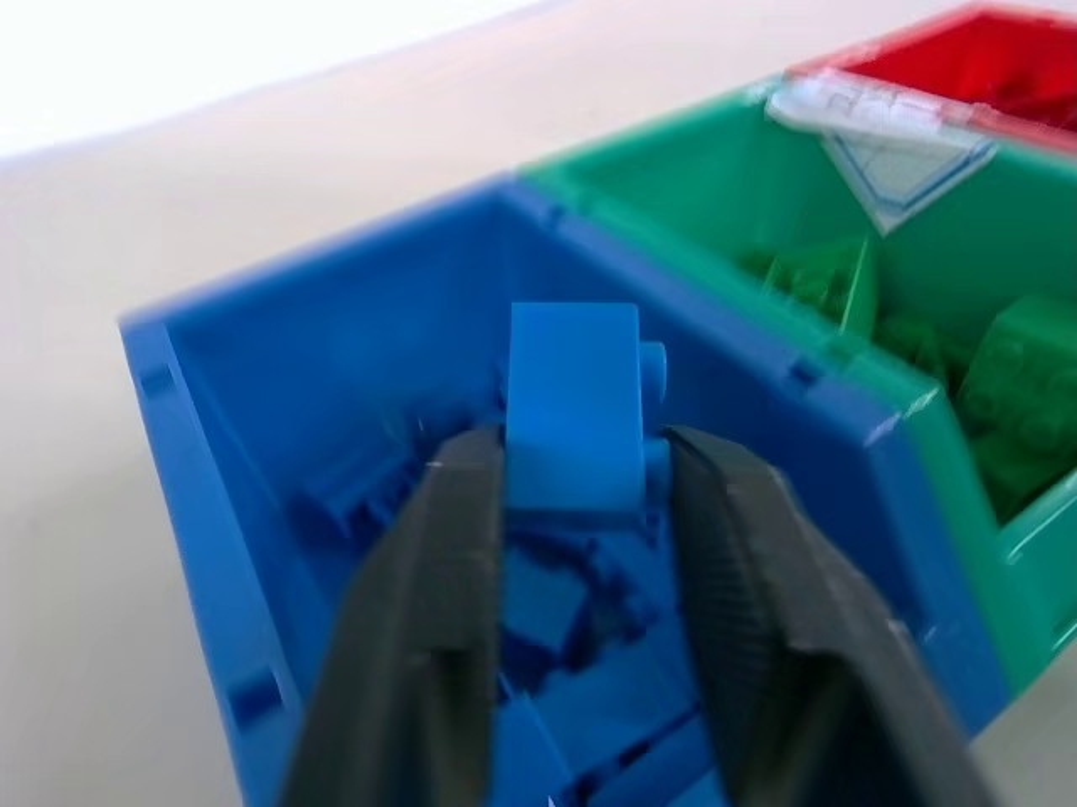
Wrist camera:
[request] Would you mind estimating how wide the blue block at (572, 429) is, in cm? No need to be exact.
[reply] About 2 centimetres across.
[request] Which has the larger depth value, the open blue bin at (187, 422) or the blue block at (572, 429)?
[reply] The open blue bin, by depth.
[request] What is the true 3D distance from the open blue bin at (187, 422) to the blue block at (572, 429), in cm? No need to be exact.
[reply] It's about 10 centimetres.
